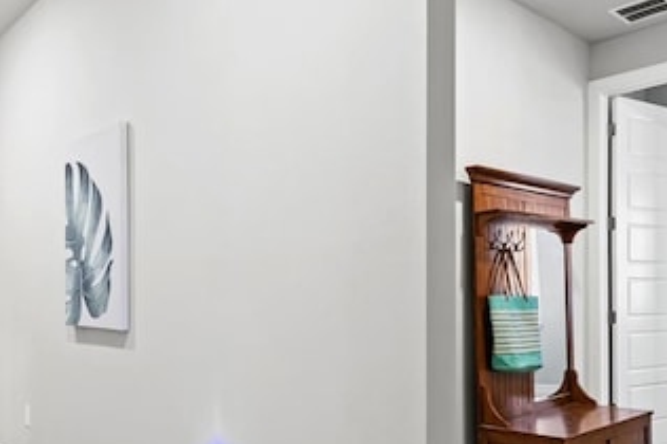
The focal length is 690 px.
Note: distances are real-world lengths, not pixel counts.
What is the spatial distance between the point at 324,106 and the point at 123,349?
4.83 feet

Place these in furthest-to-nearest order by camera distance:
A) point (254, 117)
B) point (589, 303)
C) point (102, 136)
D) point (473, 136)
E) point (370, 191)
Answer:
point (589, 303) → point (473, 136) → point (102, 136) → point (254, 117) → point (370, 191)

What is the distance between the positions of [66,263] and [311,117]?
182 centimetres

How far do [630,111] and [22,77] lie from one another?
3724 mm

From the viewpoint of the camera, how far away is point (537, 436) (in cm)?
307

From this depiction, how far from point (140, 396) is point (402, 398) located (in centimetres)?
139

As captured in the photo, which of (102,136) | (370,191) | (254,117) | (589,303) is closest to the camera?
(370,191)

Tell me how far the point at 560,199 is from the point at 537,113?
51 cm

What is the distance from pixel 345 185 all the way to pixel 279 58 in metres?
0.50

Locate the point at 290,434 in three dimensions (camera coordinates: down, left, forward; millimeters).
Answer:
(630, 130, 1978)

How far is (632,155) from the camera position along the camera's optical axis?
15.2 feet

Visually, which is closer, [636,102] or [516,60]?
[516,60]

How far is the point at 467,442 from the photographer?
338 cm

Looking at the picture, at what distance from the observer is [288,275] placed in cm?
203

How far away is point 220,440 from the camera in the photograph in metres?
2.23

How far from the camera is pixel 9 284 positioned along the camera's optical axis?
3968mm

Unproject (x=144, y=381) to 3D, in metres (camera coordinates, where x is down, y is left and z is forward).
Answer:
(0.64, 0.76, 2.64)

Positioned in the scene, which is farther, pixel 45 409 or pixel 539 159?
pixel 539 159

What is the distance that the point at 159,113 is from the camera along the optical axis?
105 inches

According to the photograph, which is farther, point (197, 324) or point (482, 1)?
point (482, 1)

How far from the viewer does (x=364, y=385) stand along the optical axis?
1776mm

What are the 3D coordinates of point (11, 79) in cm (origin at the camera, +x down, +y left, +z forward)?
(-85, 192, 404)

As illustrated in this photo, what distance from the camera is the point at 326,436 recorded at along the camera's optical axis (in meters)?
1.87
